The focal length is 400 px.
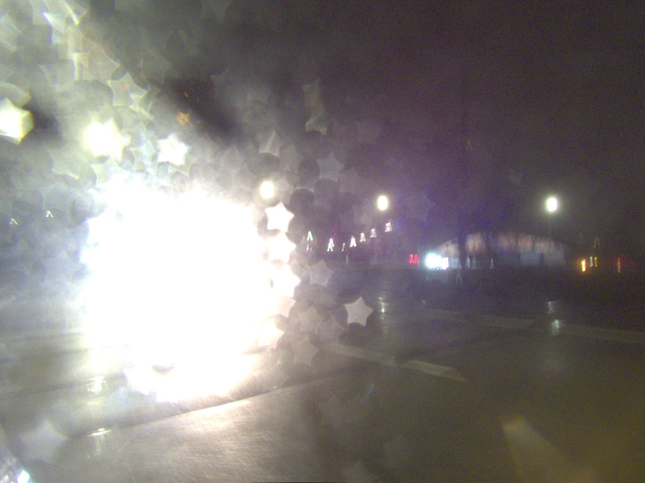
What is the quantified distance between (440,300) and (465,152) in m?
7.32

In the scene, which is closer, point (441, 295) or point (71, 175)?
point (441, 295)

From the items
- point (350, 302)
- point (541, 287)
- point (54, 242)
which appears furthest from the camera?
point (54, 242)

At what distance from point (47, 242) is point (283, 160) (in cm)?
5514

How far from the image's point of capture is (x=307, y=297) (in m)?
13.3

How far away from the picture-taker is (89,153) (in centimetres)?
3455

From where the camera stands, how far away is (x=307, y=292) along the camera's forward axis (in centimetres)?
1506

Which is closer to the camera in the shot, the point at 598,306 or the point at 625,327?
the point at 625,327

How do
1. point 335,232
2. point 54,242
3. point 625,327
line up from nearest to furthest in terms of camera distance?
point 625,327, point 54,242, point 335,232

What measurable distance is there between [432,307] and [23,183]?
27902 millimetres

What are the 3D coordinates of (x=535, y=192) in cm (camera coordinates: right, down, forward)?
(4143, -927, 8056)

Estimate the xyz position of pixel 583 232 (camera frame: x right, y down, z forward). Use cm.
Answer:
(4139, -136, 6629)

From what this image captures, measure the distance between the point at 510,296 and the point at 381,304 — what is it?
16.7 feet

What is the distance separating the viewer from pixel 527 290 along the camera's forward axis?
16023mm

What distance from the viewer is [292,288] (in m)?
16.7

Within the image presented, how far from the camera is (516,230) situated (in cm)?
7900

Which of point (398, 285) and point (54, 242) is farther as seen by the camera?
point (54, 242)

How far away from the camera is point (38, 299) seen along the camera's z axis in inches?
496

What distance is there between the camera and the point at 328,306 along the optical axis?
11.2 m

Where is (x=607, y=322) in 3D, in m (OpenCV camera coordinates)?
(5.92, 1.64, 8.70)

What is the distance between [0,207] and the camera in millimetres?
24228

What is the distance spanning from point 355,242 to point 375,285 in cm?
5971

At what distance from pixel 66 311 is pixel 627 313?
45.0ft
